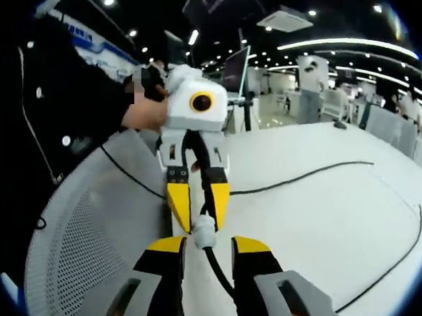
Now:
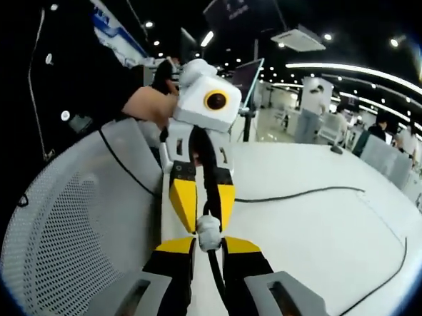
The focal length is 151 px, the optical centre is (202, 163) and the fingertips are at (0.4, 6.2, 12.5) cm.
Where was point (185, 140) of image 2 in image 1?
[178, 145]
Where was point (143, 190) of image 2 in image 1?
[152, 195]
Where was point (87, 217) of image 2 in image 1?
[100, 228]
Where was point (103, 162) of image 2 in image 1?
[109, 175]
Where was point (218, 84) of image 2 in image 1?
[201, 86]
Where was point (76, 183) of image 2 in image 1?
[87, 199]
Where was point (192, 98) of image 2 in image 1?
[178, 104]
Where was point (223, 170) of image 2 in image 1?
[216, 170]
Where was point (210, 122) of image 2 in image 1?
[200, 124]
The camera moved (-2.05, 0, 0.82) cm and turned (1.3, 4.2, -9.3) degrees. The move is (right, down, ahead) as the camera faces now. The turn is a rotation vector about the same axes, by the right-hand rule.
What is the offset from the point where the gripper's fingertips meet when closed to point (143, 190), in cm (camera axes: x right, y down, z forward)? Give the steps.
In image 1: (152, 195)
Lens distortion: too large to triangulate
Depth by eye ~ 28.7 cm
Right of the camera ~ -11.9 cm
Down from the camera ~ 5.5 cm
From the fingertips = (right, down, depth) - fingertips = (-11.9, 5.5, 28.7) - (0.4, 6.2, 12.5) = (-12.3, -0.7, 16.2) cm
Would the fingertips close on that exact spot? no
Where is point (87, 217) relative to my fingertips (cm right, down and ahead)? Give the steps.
In image 1: (100, 228)
Lens distortion: large, but it has little effect on this depth
Without the rotation = (100, 228) rotated by (-1.3, -4.2, 9.3) degrees = (72, 216)
Parallax in x = 72 - 87 = -15 px
Pixels from centre = 72 - 202 = -130 px
Depth = (focal length * move right - pixels from centre * move ahead) / parallax = (151 * (-2.05) - (-130) * 0.82) / (-15) = (-309.55 - (-106.6)) / (-15) = -202.95 / (-15) = 13.5 cm
Right of the camera ~ -13.8 cm
Down from the camera ~ 6.5 cm
From the fingertips = (right, down, depth) - fingertips = (-13.8, 6.5, 13.5) - (0.4, 6.2, 12.5) = (-14.2, 0.3, 1.0) cm
Would the fingertips close on that exact spot? no
